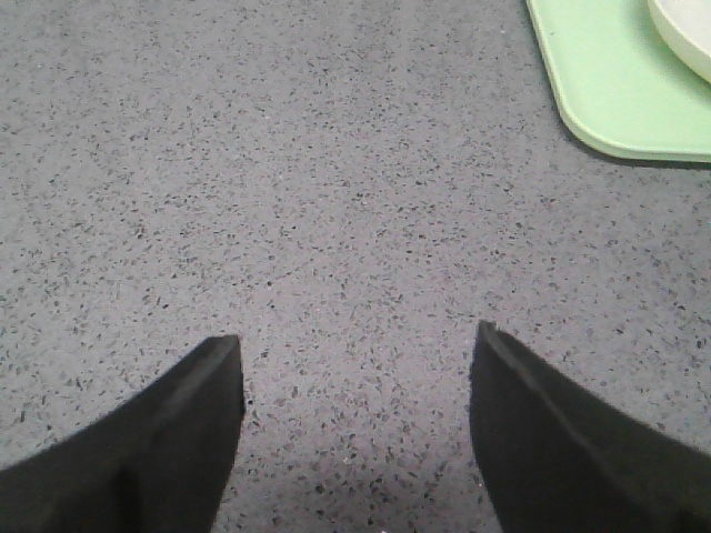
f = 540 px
Distance of the surface at <168, 333> from the lens? Round it. Reply in plain English.

I'd estimate 9in.

Farther one, the surface at <418, 324> or the surface at <156, 482>? Reply in plain English.

Probably the surface at <418, 324>.

What distance is the surface at <250, 384> from the camera at? Round it. Reply in plain English.

Roughly 8in.

